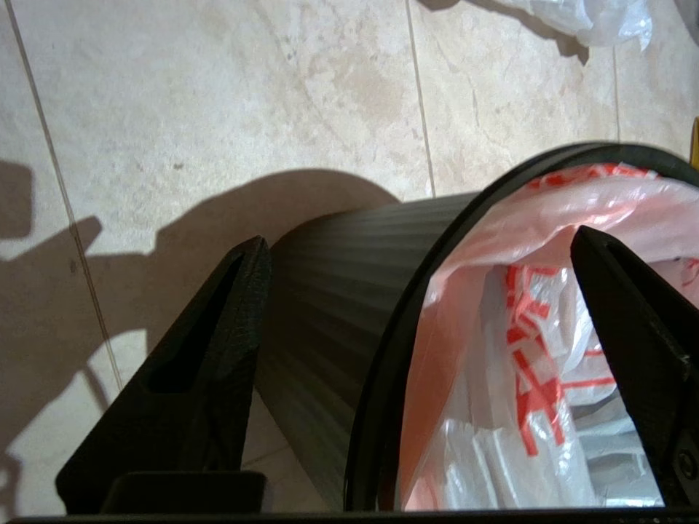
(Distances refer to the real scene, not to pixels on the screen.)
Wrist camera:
The estimated distance from the spot at (x=613, y=92) to the spot at (x=45, y=135) is 59.2 cm.
The vector from the spot at (x=4, y=175) to the spot at (x=118, y=188) has a length of 6.4 cm.
Straight-line distance, the spot at (x=326, y=86) to the spot at (x=667, y=30): 51.0 cm.
Of the spot at (x=326, y=86) and the spot at (x=613, y=92), the camera is closer to the spot at (x=326, y=86).
